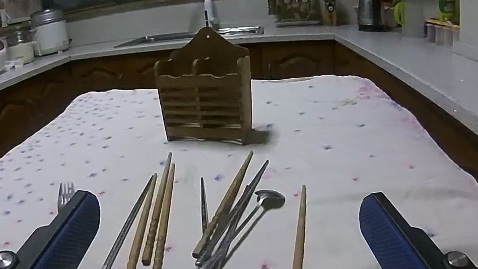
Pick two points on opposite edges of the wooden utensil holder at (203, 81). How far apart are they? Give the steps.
Real span ~ 19.1 cm
Edge pixels: (201, 29), (204, 139)
Span in the image = sqrt((204 - 201)**2 + (139 - 29)**2) = 110 px
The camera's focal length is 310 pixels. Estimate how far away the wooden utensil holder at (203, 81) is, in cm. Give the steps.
Distance = focal length * real span / span in the image = 310 * 19.1 / 110 = 53.8 cm
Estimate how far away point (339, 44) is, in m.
1.36
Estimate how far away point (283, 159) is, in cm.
44.0
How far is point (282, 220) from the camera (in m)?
0.32
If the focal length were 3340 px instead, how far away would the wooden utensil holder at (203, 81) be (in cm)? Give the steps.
Distance = focal length * real span / span in the image = 3340 * 19.1 / 110 = 579.9 cm
